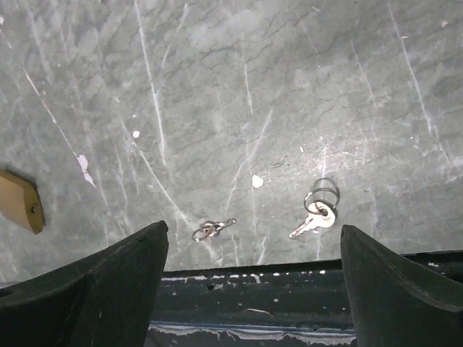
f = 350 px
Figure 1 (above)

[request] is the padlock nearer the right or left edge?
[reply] left
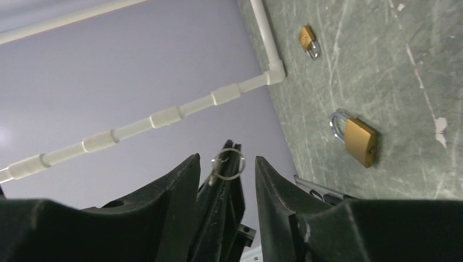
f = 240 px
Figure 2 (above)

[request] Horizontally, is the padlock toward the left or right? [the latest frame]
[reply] right
